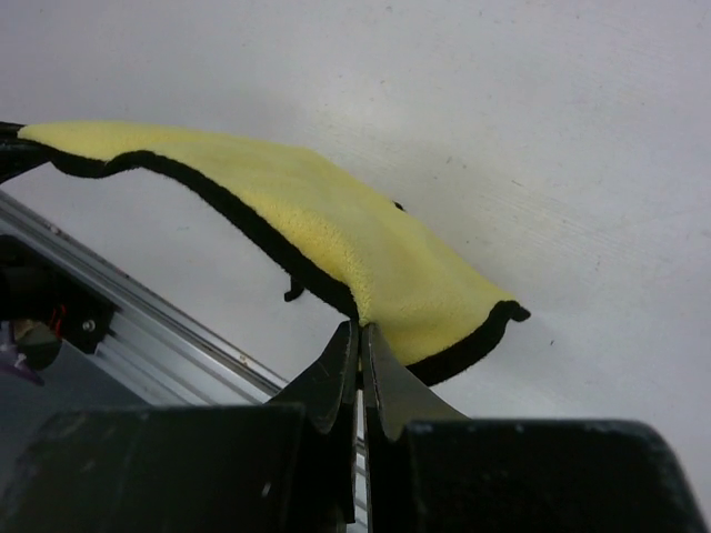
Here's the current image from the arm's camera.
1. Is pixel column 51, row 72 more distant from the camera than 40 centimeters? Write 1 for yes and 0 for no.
1
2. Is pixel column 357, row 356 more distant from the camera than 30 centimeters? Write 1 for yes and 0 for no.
0
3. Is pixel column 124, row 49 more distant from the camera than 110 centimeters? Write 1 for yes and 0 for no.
0
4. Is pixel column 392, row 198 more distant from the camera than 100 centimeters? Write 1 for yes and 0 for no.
0
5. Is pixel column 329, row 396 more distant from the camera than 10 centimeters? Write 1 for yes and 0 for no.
0
